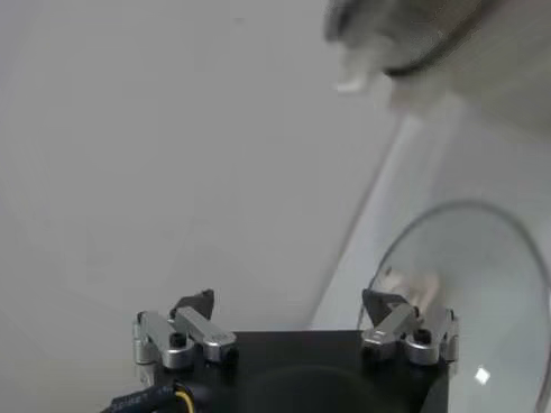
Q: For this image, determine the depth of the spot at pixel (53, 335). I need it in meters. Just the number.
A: 0.672
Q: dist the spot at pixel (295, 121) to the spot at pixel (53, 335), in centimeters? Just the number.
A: 59.2
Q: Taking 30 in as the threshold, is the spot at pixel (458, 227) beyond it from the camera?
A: no
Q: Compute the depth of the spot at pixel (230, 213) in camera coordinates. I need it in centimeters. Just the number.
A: 65.9
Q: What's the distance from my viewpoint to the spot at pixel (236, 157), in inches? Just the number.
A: 25.1
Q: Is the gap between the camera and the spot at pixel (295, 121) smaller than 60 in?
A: yes
